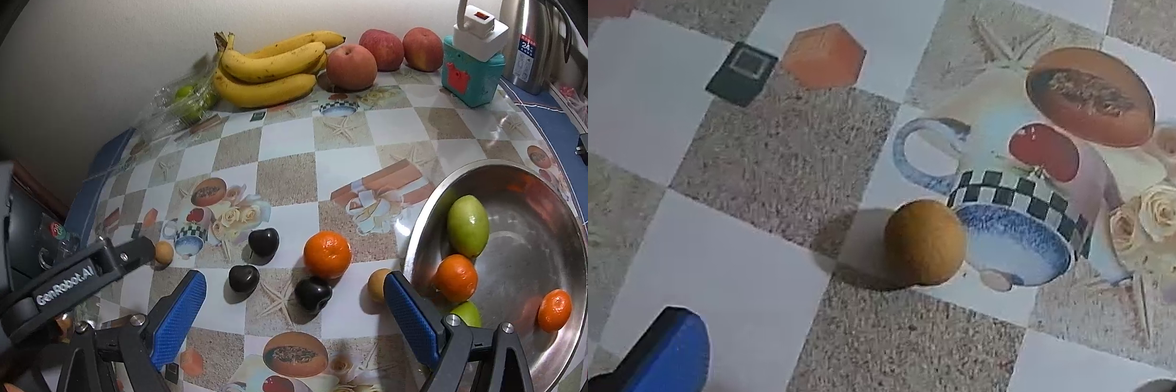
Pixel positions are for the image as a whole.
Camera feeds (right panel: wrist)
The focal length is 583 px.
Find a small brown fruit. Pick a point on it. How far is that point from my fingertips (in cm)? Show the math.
Where the fingertips would meet: at (943, 294), depth ≈ 13.1 cm
Small brown fruit: at (923, 243), depth ≈ 17.4 cm
Forward = object depth - fingertip depth = 17.4 - 13.1 = 4.3 cm
Right of the fingertips ≈ -0.6 cm
Down from the fingertips ≈ -0.4 cm
Distance = sqrt(forward^2 + right^2 + down^2) = sqrt(4.3^2 + (-0.6)^2 + (-0.4)^2) = 4.4 cm
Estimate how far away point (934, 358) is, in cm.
18.0
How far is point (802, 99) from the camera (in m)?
0.210
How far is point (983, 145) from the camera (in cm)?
21.1
